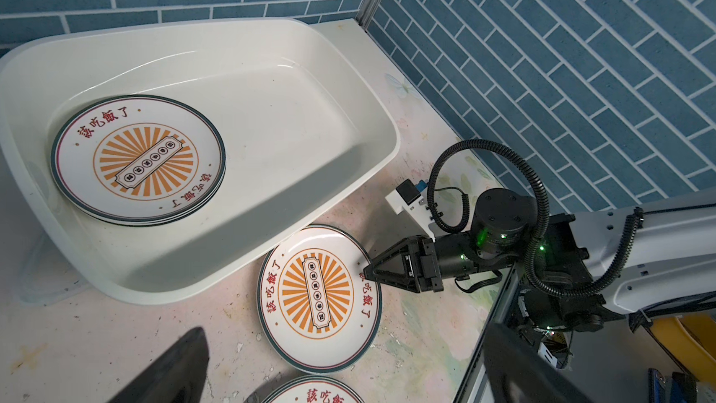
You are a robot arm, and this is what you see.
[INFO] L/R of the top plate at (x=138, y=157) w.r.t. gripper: left
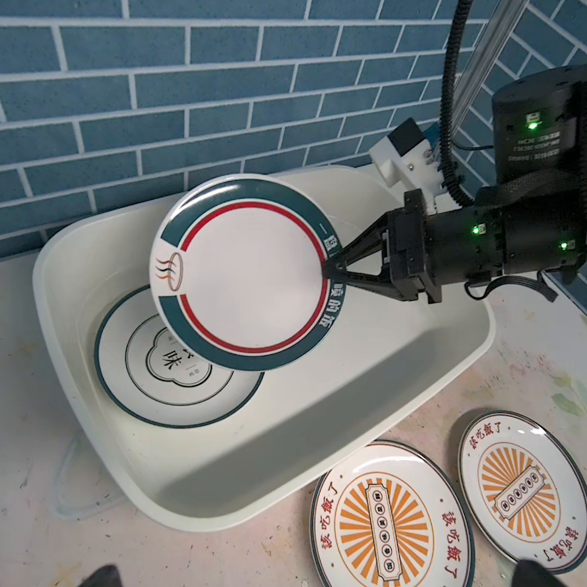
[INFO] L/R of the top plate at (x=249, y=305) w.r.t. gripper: left
